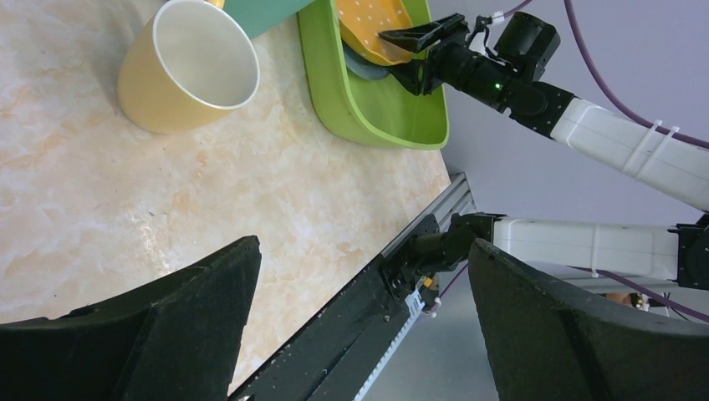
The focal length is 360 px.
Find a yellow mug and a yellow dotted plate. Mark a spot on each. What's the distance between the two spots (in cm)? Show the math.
Yellow mug: pixel (188, 75), depth ≈ 31.7 cm
Yellow dotted plate: pixel (370, 17), depth ≈ 56.9 cm
Difference in the image plane ≈ 24.6 cm
Depth difference = 56.9 - 31.7 = 25.2 cm
Total distance = √(difference in the image plane² + depth difference²) = √(24.6² + 25.2²) = 35.2 cm
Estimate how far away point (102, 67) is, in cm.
29.2
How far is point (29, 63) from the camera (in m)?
0.256
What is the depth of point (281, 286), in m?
0.392
